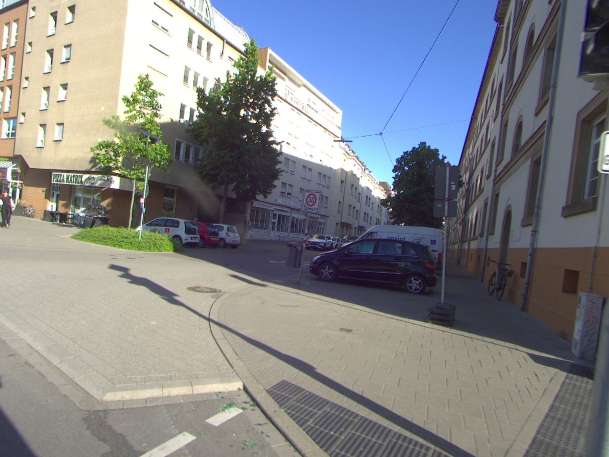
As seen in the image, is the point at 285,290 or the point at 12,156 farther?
the point at 12,156

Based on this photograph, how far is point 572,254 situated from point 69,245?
15.6 metres

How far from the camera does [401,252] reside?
38.9 feet

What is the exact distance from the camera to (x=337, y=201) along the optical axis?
55.8 m

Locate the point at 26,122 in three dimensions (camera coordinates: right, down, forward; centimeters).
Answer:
(-2190, -809, 2866)

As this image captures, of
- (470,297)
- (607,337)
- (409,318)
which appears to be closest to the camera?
(607,337)

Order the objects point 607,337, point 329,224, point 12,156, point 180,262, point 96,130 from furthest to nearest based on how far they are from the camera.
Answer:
point 329,224 > point 12,156 > point 96,130 > point 180,262 > point 607,337

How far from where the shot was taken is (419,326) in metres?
6.81

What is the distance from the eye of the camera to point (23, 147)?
94.1ft

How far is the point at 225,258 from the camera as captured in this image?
1638 cm

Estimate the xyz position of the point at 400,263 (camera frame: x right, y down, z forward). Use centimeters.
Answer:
(294, 105, 1174)

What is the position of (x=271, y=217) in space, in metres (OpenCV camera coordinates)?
(-3.75, -1.20, 42.94)

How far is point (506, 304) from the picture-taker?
427 inches

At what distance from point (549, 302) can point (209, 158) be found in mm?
21538

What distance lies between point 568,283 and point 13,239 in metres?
17.3

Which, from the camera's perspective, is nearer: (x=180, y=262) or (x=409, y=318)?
(x=409, y=318)

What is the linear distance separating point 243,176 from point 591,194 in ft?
65.5

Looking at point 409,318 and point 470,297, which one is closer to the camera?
point 409,318

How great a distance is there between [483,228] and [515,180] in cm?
879

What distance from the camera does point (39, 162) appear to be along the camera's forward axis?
27498 millimetres

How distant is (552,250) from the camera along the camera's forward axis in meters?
8.51

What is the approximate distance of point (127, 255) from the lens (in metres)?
13.3

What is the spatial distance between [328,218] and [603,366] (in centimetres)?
5129
